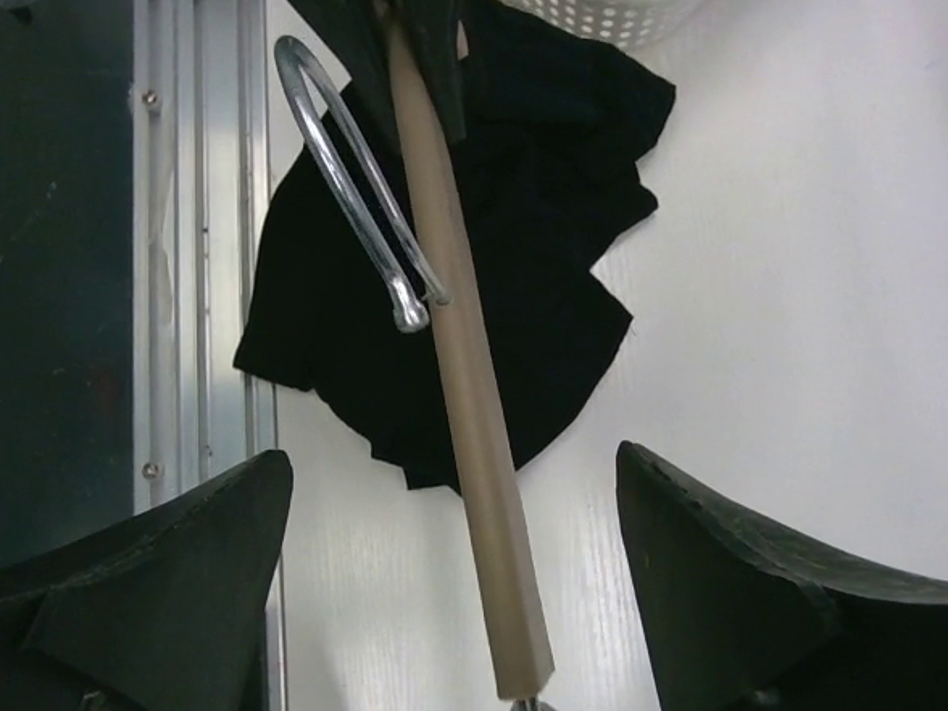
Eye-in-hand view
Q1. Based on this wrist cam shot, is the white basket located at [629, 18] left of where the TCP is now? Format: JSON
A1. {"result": false}

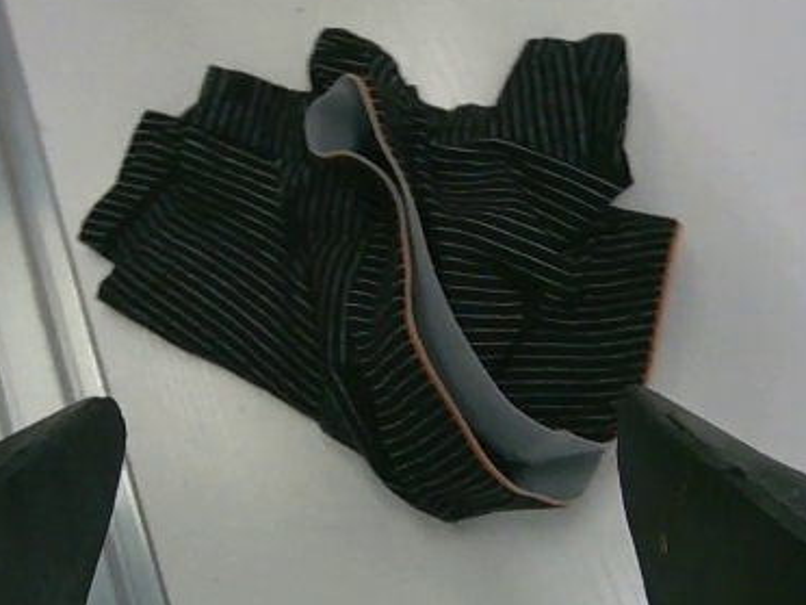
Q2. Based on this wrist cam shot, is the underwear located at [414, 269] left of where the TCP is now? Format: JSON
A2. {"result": false}

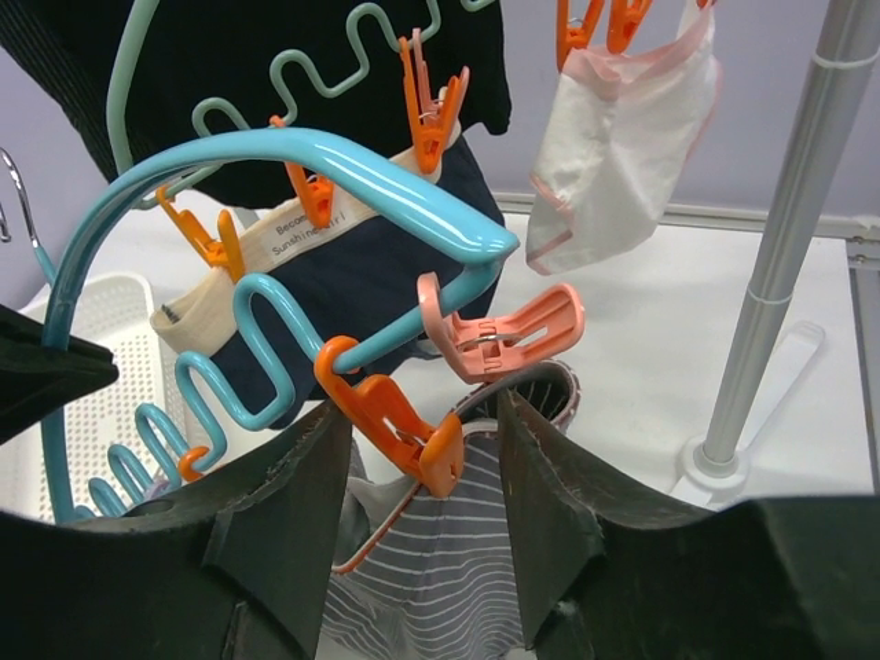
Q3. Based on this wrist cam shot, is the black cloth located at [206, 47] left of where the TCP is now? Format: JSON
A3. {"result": true}

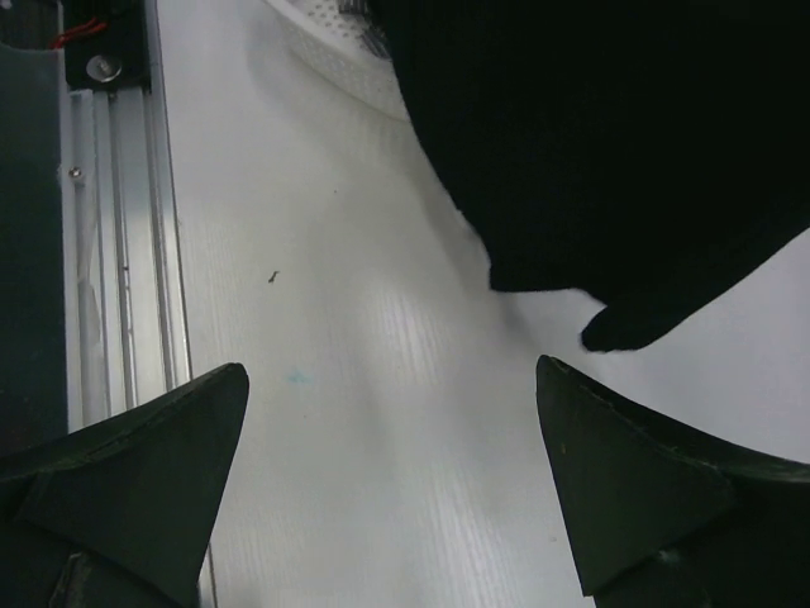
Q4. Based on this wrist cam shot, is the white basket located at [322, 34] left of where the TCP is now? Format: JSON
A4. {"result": true}

